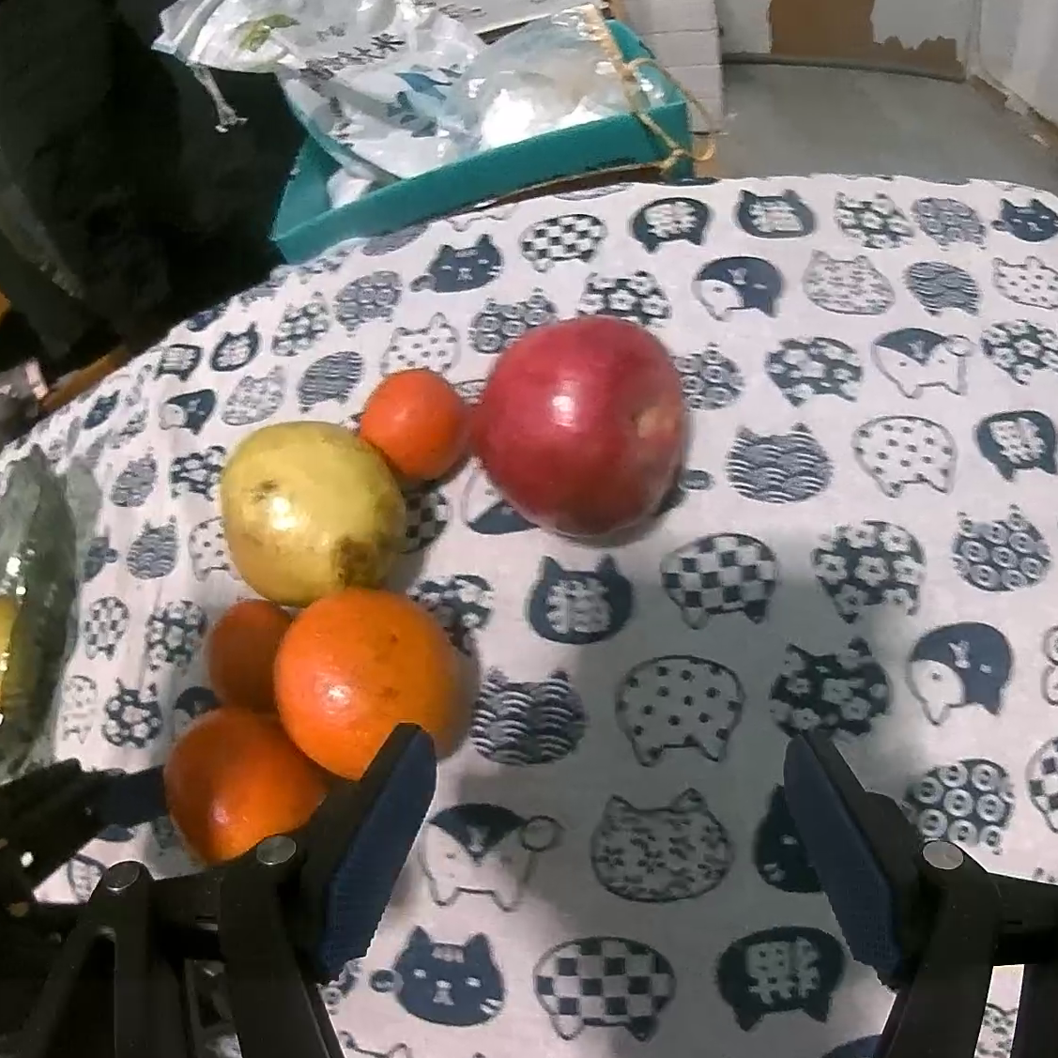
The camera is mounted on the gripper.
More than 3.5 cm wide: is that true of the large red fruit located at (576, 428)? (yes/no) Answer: yes
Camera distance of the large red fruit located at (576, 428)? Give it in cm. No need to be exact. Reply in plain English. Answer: 16 cm or so.
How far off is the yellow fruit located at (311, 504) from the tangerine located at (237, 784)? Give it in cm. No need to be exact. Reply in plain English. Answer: Roughly 9 cm.
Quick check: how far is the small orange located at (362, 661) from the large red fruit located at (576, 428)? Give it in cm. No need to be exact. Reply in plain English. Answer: I get 9 cm.
